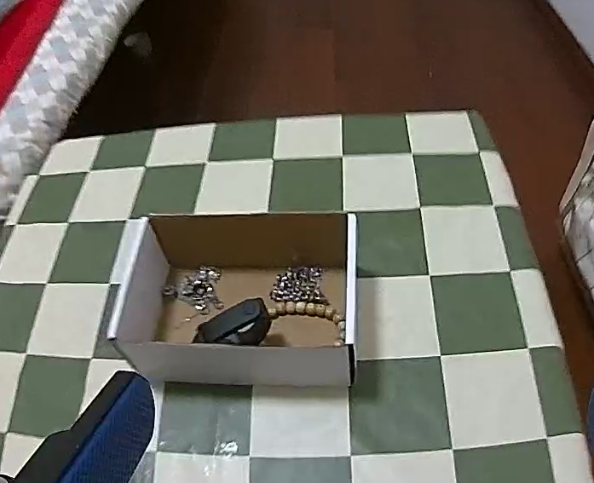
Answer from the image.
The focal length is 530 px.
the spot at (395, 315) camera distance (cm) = 43
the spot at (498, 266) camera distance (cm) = 45
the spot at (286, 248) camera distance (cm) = 45
